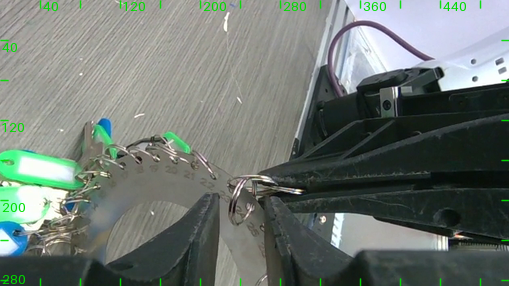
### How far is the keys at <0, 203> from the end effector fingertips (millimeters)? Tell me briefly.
About 137 mm from the keys at <0, 203>.

